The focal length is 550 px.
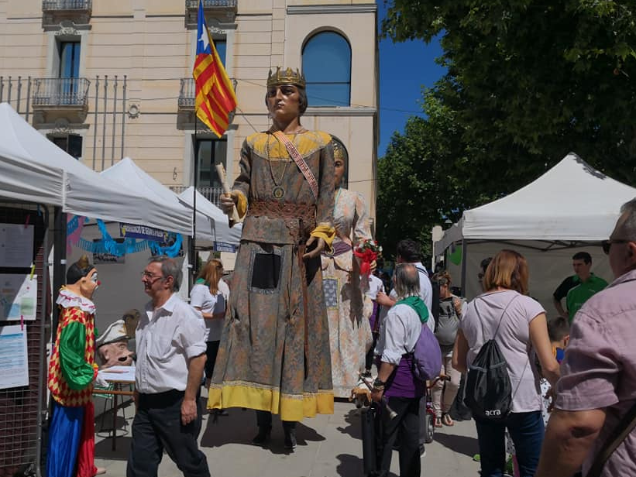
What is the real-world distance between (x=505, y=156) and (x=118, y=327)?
9476 mm

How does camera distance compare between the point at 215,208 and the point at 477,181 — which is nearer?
the point at 215,208

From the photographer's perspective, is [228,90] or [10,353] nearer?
[10,353]

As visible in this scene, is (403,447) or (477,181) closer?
(403,447)

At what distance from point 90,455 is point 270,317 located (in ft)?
5.41

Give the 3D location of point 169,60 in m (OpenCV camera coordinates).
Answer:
(-5.15, -6.17, 19.11)

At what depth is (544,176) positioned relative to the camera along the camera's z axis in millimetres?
7080

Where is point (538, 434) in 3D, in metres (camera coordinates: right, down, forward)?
(1.19, 1.06, 2.99)

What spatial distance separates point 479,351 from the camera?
9.83 ft

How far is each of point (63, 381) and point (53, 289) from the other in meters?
0.90

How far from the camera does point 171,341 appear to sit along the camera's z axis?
3.07 meters

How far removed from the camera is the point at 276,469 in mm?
3993

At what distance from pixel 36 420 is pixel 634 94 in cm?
874

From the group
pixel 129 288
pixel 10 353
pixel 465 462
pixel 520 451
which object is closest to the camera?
pixel 520 451

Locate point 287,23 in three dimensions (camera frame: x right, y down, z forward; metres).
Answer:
(-1.07, -7.37, 19.04)

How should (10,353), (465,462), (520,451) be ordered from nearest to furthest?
(520,451), (10,353), (465,462)

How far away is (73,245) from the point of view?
686 cm

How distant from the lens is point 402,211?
31.0 metres

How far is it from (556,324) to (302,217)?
225 cm

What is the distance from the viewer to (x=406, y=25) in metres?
9.24

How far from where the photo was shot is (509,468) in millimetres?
4408

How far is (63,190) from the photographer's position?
3996 mm

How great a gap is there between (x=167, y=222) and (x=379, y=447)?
4062 millimetres
